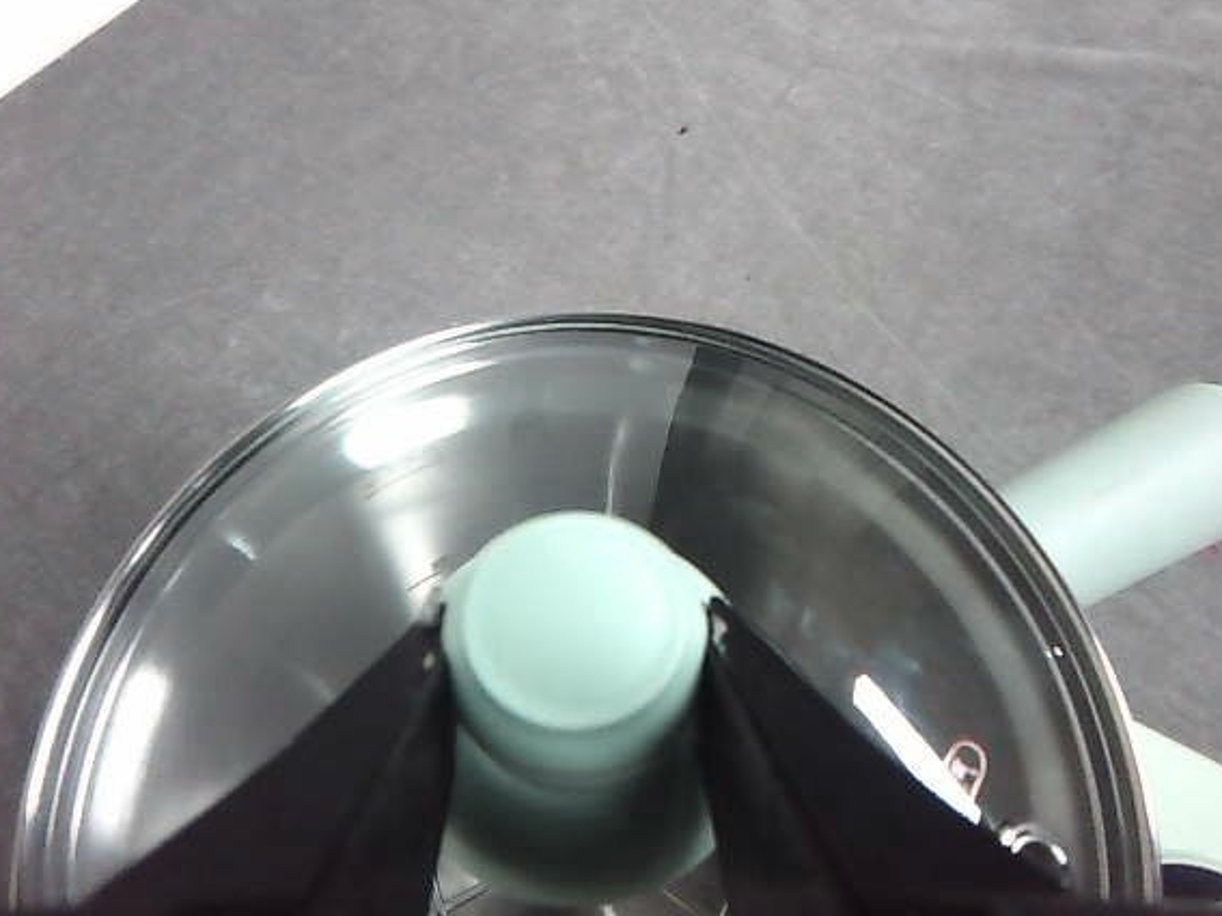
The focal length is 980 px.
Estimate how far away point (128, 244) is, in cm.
40.3
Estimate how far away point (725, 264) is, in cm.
39.3
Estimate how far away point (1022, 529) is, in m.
0.159
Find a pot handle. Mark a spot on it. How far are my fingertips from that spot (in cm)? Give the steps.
Where the fingertips would meet: pixel (584, 634), depth: about 12.3 cm
Pot handle: pixel (1147, 490), depth: about 19.6 cm
Ahead = object depth - fingertip depth = 19.6 - 12.3 = 7.3 cm
Right of the fingertips: about 11.3 cm
Down from the fingertips: about -1.2 cm
Total distance = sqrt(ahead^2 + right^2 + down^2) = sqrt(7.3^2 + 11.3^2 + (-1.2)^2) = 13.5 cm
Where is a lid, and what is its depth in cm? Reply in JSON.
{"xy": [869, 554], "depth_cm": 16.2}
